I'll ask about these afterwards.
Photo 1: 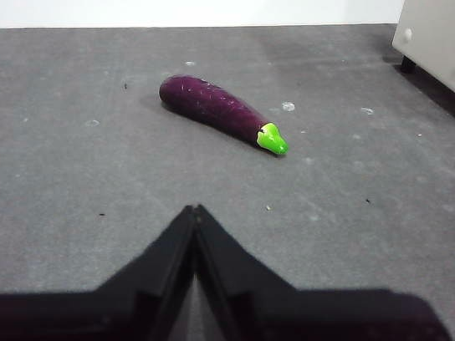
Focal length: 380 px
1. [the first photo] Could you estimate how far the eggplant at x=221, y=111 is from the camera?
The scene depth at the eggplant at x=221, y=111 is 39.7cm.
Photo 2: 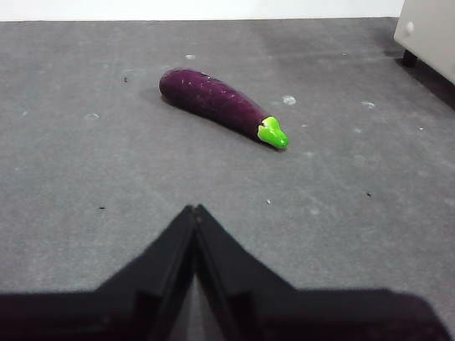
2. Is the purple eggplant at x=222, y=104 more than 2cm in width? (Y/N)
Y
